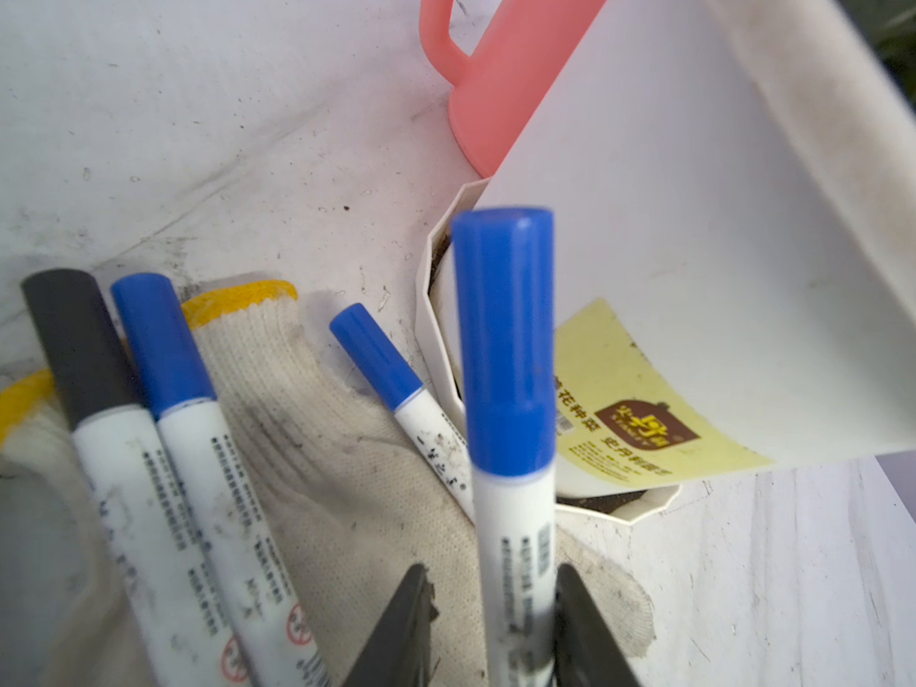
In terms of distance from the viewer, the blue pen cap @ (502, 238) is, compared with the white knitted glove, closer.
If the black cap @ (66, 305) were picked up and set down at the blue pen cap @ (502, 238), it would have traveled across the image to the right.
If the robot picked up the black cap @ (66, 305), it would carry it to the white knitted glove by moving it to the right in the frame.
